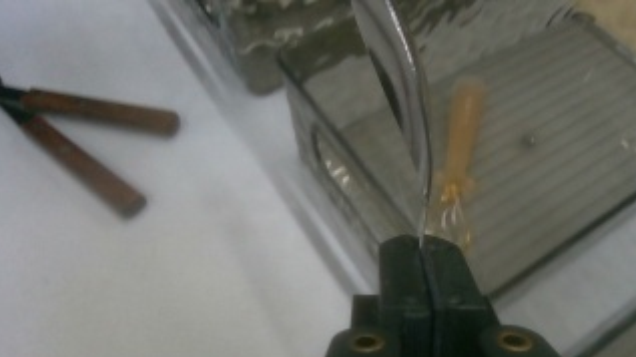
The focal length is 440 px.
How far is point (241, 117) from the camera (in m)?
0.285
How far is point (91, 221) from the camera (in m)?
0.248
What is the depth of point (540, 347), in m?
0.067
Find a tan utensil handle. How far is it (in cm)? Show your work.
Location: (157, 121)
Edges: (23, 96), (177, 124)
Size in pixels = √((177 − 23)² + (124 − 96)²) = 157 px
Real size ≈ 10.0 cm
Distance = focal length × real size / size in pixels = 440 × 10.0 / 157 = 28.0 cm
